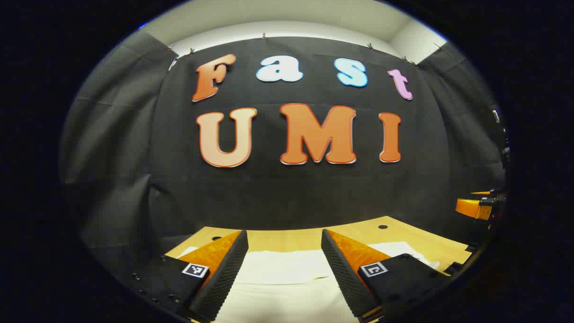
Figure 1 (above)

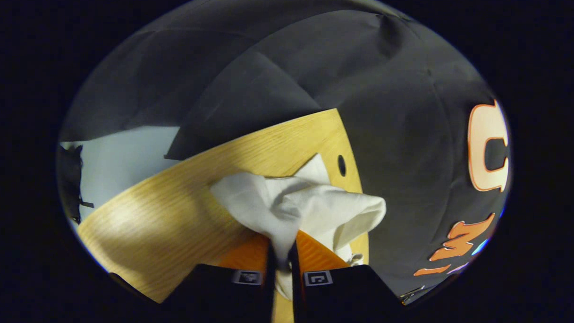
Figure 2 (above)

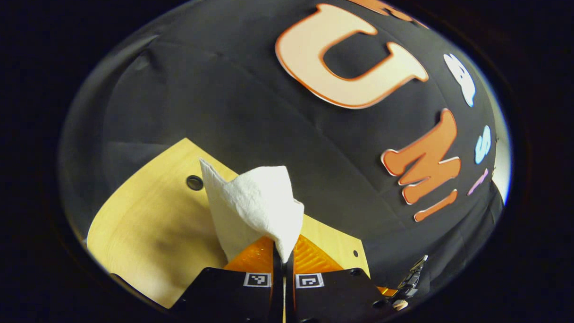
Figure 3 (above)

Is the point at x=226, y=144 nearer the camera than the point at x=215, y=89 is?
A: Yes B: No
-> B: No
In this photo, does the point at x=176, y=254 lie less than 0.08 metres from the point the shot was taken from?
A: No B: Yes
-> A: No
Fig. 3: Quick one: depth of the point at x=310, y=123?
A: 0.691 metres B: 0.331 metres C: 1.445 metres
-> B: 0.331 metres
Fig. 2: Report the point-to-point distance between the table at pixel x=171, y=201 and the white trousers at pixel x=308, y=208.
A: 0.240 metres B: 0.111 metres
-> B: 0.111 metres
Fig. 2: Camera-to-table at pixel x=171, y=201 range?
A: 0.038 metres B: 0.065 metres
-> B: 0.065 metres
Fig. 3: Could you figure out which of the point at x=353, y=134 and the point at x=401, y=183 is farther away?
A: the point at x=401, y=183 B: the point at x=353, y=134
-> A: the point at x=401, y=183
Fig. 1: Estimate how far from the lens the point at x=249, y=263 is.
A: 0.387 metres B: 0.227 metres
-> A: 0.387 metres
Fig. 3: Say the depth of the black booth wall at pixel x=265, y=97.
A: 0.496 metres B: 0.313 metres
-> B: 0.313 metres
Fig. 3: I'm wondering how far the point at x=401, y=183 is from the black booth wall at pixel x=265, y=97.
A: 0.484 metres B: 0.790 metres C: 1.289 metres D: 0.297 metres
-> A: 0.484 metres
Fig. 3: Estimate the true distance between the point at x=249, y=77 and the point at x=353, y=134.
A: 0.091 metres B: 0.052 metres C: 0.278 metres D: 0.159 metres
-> C: 0.278 metres
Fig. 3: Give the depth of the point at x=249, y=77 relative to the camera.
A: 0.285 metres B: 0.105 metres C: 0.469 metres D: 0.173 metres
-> A: 0.285 metres
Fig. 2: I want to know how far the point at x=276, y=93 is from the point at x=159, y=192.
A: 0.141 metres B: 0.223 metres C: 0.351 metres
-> C: 0.351 metres
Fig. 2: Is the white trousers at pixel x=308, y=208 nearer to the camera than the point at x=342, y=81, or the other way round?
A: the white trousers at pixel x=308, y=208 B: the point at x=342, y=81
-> A: the white trousers at pixel x=308, y=208
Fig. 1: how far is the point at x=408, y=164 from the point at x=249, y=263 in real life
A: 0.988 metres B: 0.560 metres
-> A: 0.988 metres
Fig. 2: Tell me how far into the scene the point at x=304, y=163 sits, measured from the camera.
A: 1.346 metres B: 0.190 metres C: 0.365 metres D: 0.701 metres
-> B: 0.190 metres
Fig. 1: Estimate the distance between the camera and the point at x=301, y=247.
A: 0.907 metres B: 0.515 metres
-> B: 0.515 metres
